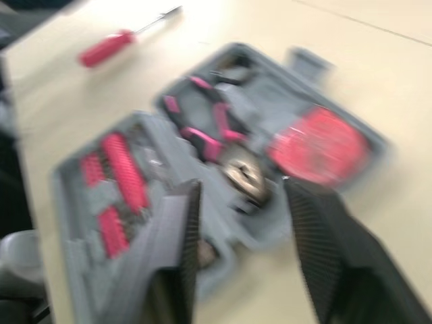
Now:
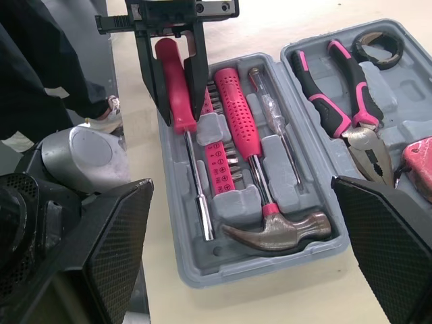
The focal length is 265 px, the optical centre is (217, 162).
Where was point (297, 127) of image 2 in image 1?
[172, 167]
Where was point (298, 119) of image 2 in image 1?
[174, 160]
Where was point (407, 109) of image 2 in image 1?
[269, 113]
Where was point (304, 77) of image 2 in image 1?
[175, 117]
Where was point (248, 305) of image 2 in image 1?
out of view
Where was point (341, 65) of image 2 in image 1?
[206, 95]
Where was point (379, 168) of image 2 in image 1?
[252, 178]
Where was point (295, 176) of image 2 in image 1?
hidden
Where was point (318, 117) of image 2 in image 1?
[192, 150]
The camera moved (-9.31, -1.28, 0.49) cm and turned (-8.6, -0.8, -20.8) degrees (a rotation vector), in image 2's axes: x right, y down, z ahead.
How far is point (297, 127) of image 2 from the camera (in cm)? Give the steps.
In image 1: (172, 167)
Lens distortion: small
Without the rotation = (172, 167) rotated by (8.6, 0.8, 20.8) degrees = (184, 112)
Shift in x = 184 - 297 = -113 px
Pixels from centre = 184 - 217 = -33 px
Depth = (focal length * move right - pixels from centre * move ahead) / shift = (265 * (-9.31) - (-33) * 0.49) / (-113) = (-2467.15 - (-16.17)) / (-113) = -2450.98 / (-113) = 21.7 cm
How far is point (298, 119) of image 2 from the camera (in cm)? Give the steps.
In image 1: (174, 160)
Lens distortion: small
Without the rotation = (174, 160) rotated by (8.6, 0.8, 20.8) degrees = (188, 106)
Shift in x = 188 - 298 = -110 px
Pixels from centre = 188 - 217 = -29 px
Depth = (focal length * move right - pixels from centre * move ahead) / shift = (265 * (-9.31) - (-29) * 0.49) / (-110) = (-2467.15 - (-14.21)) / (-110) = -2452.94 / (-110) = 22.3 cm
